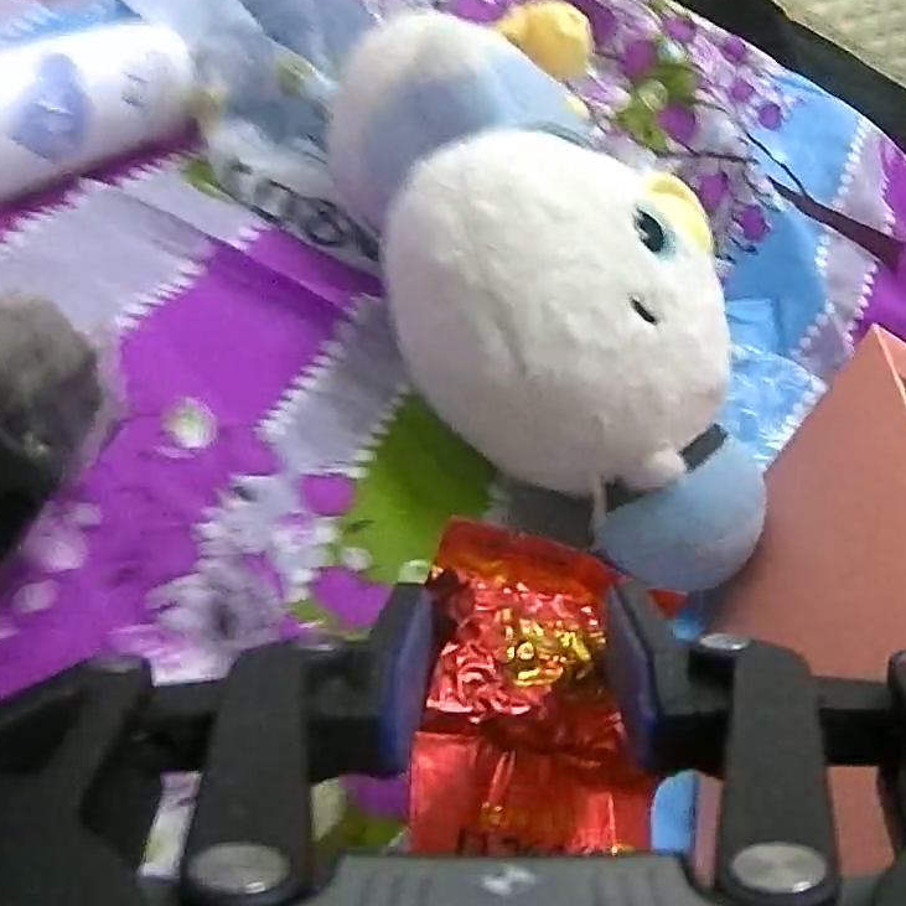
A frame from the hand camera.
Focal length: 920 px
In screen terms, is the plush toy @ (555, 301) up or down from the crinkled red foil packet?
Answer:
Up
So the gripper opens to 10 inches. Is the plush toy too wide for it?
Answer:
No
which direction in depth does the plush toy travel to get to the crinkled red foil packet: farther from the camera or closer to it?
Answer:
Closer
